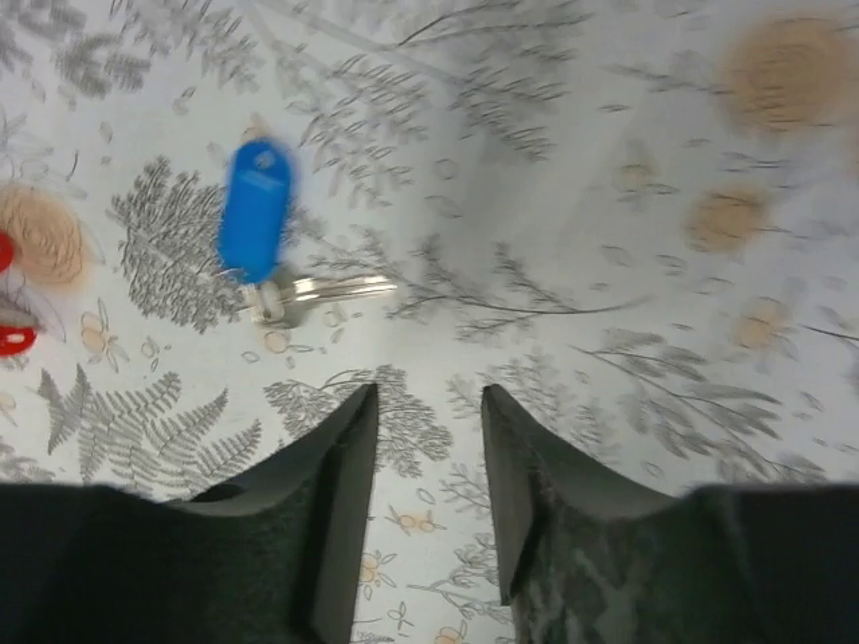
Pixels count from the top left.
In the real world, how wide is the blue tag seen at column 261, row 177?
0.020 metres

The blue tag seen at column 261, row 177 — depth?
0.168 metres

